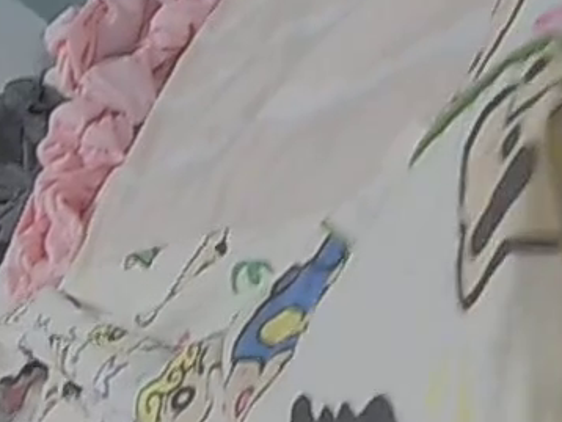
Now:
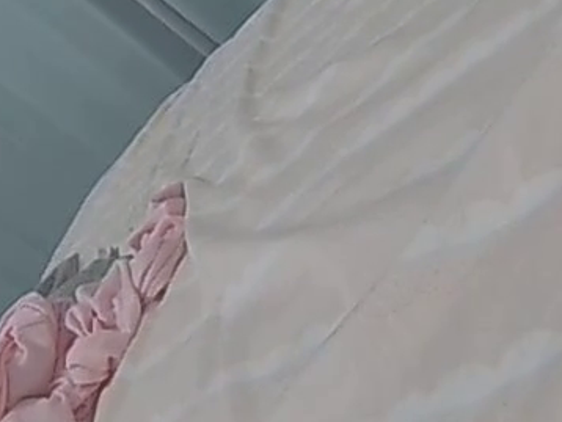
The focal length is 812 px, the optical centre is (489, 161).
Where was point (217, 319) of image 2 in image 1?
out of view
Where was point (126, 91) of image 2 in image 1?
out of view
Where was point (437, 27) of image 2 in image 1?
out of view
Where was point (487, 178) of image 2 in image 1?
out of view
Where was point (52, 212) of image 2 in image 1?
out of view
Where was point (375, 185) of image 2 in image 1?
out of view
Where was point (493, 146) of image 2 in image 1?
out of view
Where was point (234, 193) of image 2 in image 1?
out of view
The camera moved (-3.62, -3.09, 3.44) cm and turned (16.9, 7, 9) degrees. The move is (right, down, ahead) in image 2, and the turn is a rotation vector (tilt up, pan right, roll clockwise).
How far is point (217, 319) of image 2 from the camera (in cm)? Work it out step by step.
In image 1: out of view, so can't triangulate
Estimated depth ≈ 47.7 cm
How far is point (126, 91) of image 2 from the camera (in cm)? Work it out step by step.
In image 1: out of view, so can't triangulate
Estimated depth ≈ 171.0 cm
